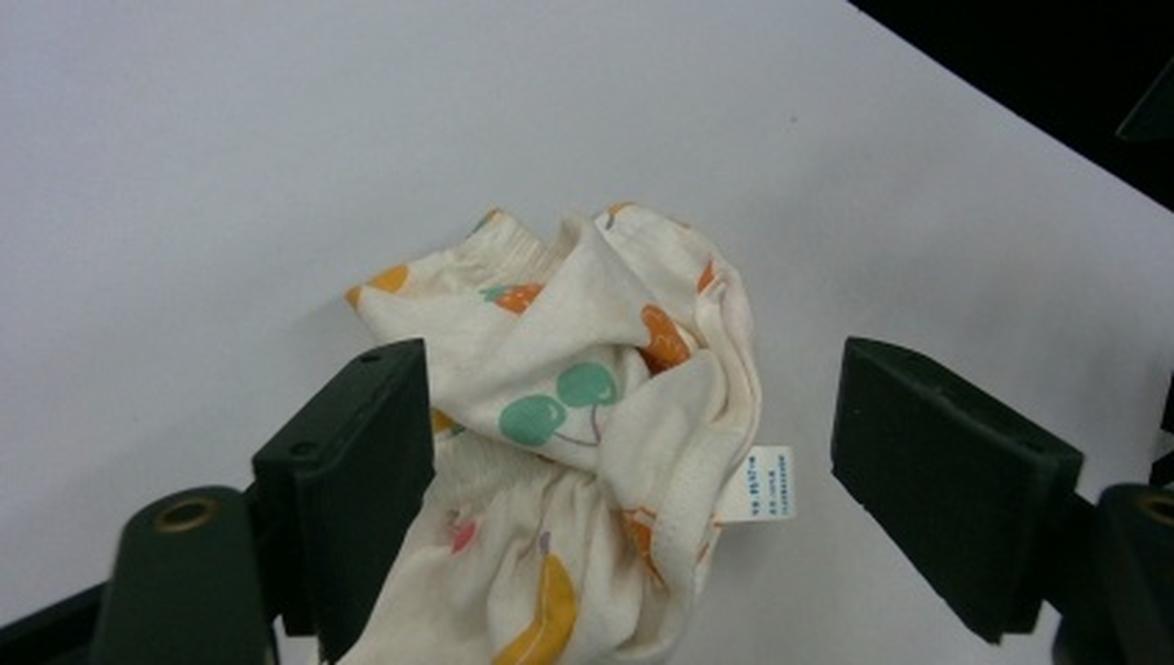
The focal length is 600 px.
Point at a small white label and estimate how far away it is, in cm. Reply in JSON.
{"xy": [762, 486], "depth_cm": 17.3}
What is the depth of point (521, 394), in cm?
15.2
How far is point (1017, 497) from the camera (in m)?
0.07
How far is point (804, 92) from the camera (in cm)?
34.6
